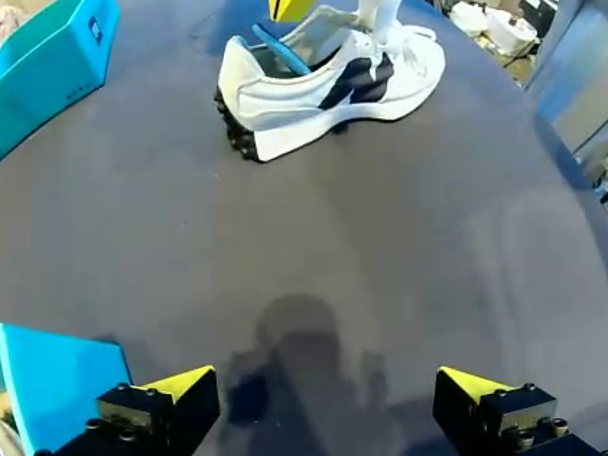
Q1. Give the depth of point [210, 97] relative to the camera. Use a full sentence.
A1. The depth of point [210, 97] is 35.2 centimetres.

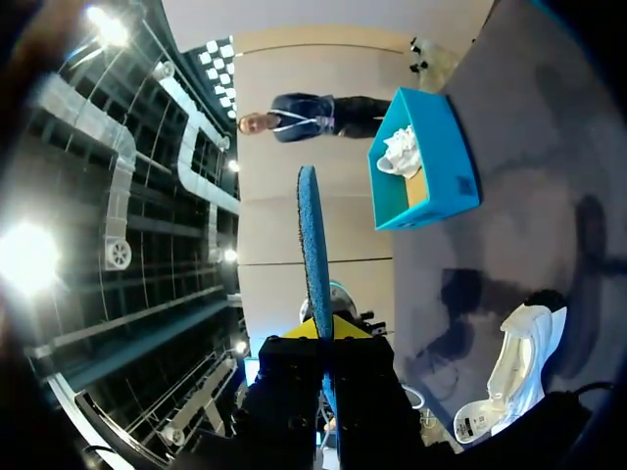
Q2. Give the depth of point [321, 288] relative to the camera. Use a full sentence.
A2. The depth of point [321, 288] is 8.7 centimetres.

